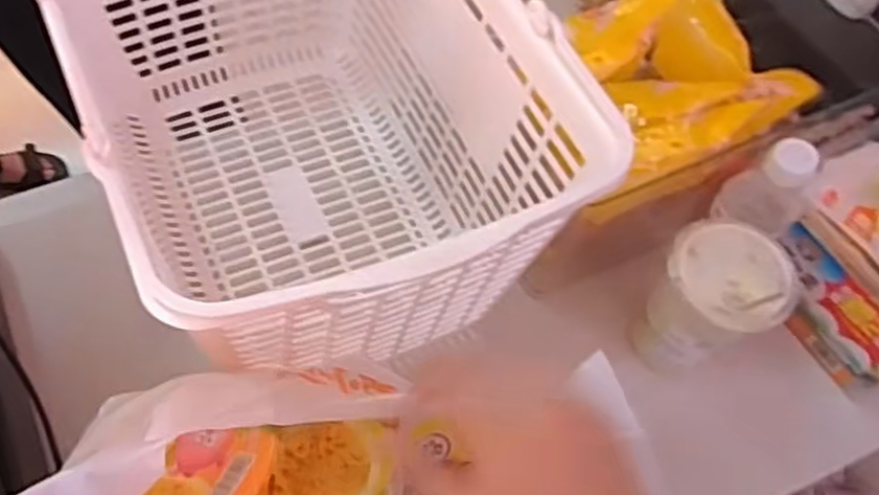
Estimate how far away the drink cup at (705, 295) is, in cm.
61.9
